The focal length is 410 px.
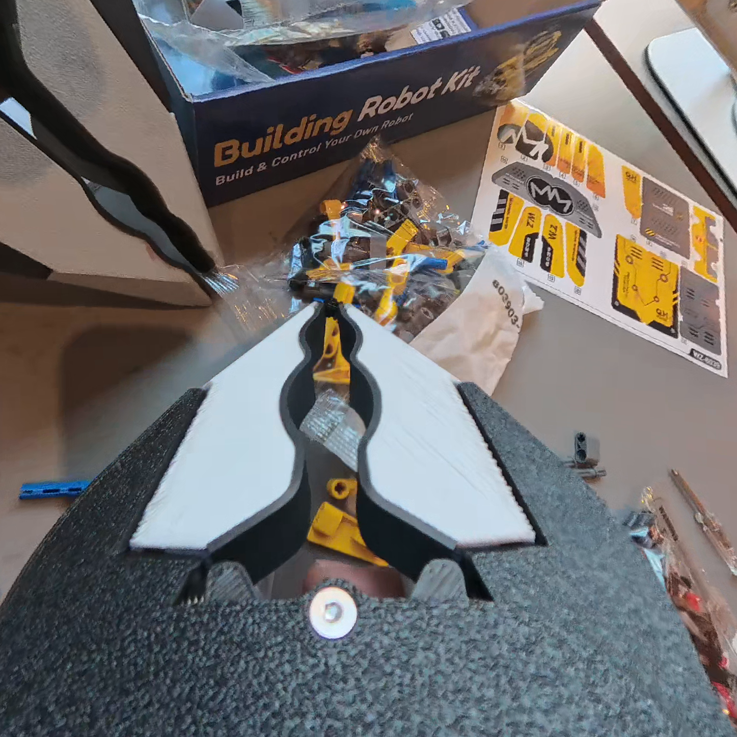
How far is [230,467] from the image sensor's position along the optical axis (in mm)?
75

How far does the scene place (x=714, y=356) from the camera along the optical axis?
27.5 centimetres

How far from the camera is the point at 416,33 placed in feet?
0.77

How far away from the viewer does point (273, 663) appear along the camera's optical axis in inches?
1.89

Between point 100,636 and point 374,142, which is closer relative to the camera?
point 100,636

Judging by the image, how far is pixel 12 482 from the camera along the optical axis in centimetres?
12.9

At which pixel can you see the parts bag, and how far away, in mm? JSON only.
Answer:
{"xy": [382, 242], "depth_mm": 181}

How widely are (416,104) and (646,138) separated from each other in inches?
8.48

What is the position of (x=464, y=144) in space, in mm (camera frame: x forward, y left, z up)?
(240, -55, 132)

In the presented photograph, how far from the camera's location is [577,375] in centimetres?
23.0

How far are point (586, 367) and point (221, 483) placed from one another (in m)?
0.22

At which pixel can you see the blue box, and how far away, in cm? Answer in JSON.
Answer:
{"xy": [350, 126], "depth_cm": 17.6}

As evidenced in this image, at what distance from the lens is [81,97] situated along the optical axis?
95mm

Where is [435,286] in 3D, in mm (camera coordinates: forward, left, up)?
(179, -28, 36)

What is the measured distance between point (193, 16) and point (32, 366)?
150 mm

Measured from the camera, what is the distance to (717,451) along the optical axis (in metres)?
0.26

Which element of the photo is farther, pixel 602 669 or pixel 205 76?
pixel 205 76

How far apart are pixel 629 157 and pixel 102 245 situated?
335mm

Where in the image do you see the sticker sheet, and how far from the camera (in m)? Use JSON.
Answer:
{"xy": [604, 231], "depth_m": 0.266}
